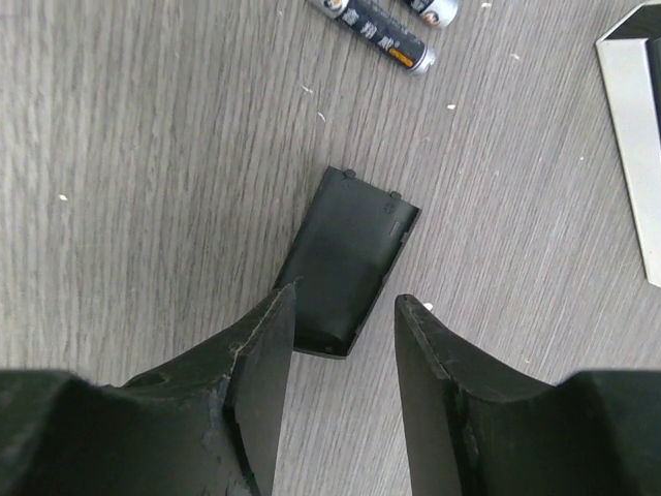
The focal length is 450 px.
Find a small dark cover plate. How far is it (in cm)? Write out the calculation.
Location: (359, 219)
Edge pixels: (295, 350), (374, 188)
Size in pixels = sqrt((374 - 295)**2 + (350 - 188)**2) = 180 px
Actual size ~ 6.4 cm
Depth = focal length * actual size / size in pixels = 450 * 6.4 / 180 = 16.0 cm
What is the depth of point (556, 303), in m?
0.23
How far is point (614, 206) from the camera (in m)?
0.22
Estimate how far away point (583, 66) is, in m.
0.18
